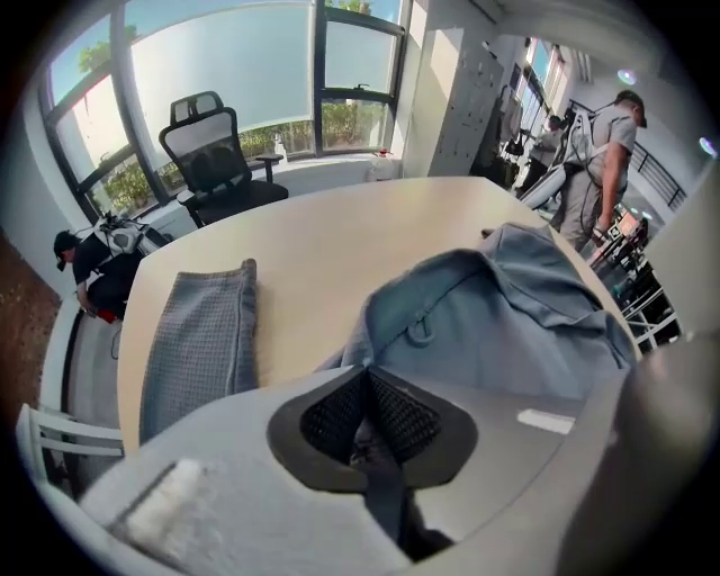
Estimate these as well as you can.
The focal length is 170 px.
**Question:** Looking at this photo, is the surface at 393,158 or the surface at 408,307 farther from where the picture was taken?
**Answer:** The farther one is the surface at 393,158.

**Question:** What is the distance between the camera and the surface at 378,145?
**Answer:** Its depth is about 1.80 m.

**Question:** depth from camera for the surface at 333,164
**Answer:** It's 1.42 m away.

